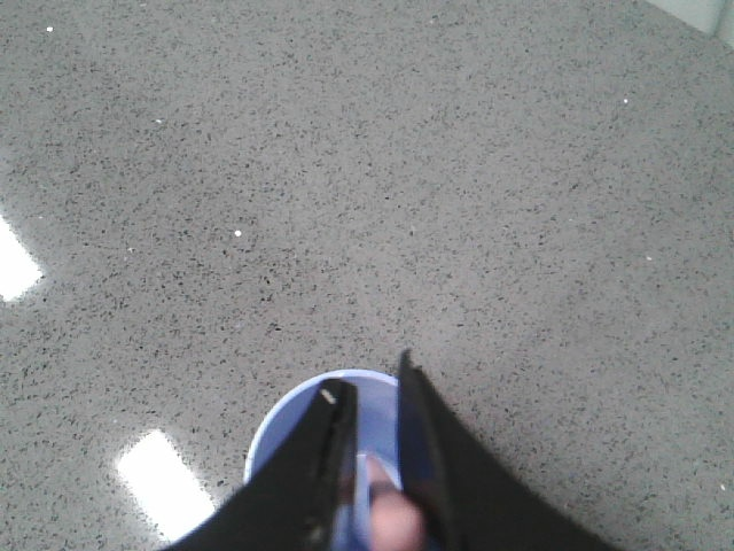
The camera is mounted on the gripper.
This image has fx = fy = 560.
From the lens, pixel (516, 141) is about 40.8 cm away.
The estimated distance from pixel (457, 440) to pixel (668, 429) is 28.2 cm.
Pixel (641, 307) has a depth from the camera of 34.7 cm.
